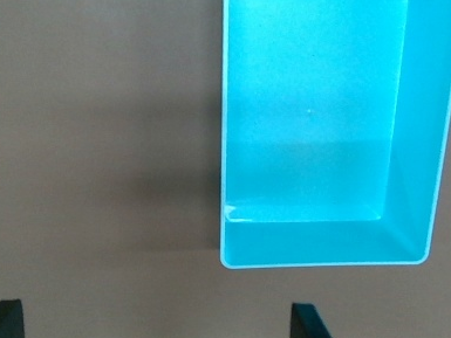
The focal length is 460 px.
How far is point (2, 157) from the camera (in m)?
0.571
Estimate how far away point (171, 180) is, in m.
0.587
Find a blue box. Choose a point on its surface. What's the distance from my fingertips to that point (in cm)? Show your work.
Where the fingertips would meet: at (161, 315), depth ≈ 16.4 cm
Blue box: at (341, 57), depth ≈ 55.3 cm
Ahead = object depth − fingertip depth = 55.3 − 16.4 = 38.9 cm
Right of the fingertips ≈ 19.4 cm
Down from the fingertips ≈ -17.3 cm
Straight-line distance = √(ahead² + right² + down²) = √(38.9² + 19.4² + (-17.3)²) = 46.8 cm
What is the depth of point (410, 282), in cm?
63.9
